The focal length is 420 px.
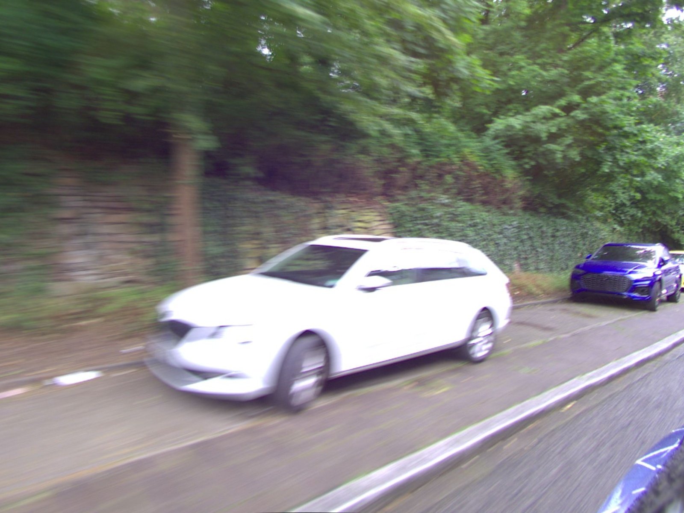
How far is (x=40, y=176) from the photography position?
505cm

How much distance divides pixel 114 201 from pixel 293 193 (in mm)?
3357

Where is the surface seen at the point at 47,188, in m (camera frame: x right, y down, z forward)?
(-3.74, -0.83, 5.11)

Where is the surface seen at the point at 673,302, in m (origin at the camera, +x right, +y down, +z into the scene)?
(9.21, 1.22, 12.64)

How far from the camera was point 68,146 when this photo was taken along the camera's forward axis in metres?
5.31

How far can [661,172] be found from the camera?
19.6 m

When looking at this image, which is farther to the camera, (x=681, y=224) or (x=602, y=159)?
(x=681, y=224)

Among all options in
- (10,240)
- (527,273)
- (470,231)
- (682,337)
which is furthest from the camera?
(527,273)

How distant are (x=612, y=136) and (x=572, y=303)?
526 centimetres

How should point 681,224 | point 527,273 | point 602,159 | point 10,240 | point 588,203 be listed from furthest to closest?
point 681,224 → point 588,203 → point 602,159 → point 527,273 → point 10,240

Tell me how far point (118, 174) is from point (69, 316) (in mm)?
1999

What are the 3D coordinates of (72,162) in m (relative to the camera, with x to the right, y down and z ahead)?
(-3.50, -1.17, 5.24)

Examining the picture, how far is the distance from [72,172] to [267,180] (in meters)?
4.04

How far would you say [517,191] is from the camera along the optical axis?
43.4 ft

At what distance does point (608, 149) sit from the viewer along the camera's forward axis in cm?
1350

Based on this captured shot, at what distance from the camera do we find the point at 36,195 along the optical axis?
5.01 metres

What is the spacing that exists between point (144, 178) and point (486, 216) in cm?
910

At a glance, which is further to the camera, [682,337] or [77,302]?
[682,337]

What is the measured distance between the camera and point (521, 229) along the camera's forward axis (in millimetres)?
13430

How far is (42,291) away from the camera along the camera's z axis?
5104 mm

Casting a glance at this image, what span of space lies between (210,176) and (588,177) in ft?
47.9

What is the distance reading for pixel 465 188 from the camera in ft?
37.6
